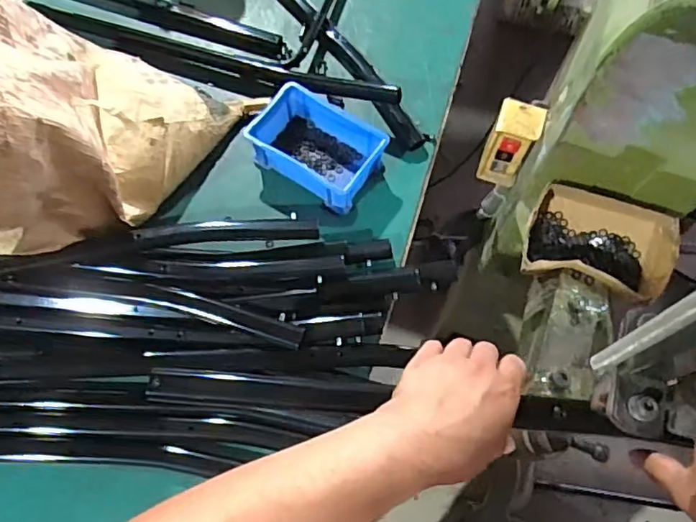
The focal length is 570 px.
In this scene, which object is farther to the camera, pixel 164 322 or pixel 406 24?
pixel 406 24

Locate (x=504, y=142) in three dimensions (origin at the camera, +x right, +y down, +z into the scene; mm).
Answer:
(179, -135, 655)

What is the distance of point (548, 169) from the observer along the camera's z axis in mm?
589

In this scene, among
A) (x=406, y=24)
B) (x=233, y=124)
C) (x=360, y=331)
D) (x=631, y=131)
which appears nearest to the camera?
(x=631, y=131)

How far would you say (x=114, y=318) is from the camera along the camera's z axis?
0.609 meters

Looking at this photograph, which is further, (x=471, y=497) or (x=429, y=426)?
(x=471, y=497)

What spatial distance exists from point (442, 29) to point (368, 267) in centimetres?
38.2

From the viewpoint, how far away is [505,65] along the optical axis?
1.612m

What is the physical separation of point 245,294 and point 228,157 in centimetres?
19.6

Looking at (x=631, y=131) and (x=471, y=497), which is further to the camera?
(x=471, y=497)

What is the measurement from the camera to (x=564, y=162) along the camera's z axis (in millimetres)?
576

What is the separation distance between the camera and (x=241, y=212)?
68.7cm

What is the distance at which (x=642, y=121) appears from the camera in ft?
1.650

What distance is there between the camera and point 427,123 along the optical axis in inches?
29.09

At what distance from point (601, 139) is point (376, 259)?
258 millimetres

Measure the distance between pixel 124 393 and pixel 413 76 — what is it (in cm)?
53.5

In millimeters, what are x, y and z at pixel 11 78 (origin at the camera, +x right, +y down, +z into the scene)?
(-257, -140, 439)

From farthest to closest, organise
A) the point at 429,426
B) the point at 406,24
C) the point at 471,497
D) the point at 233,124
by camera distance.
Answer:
the point at 471,497, the point at 406,24, the point at 233,124, the point at 429,426

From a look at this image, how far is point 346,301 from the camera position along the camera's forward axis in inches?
23.98

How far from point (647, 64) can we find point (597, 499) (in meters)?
1.201

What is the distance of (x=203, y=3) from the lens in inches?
32.32

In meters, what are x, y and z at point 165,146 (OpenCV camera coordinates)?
(-0.212, -0.133, 0.664)

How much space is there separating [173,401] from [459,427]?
38.8 cm
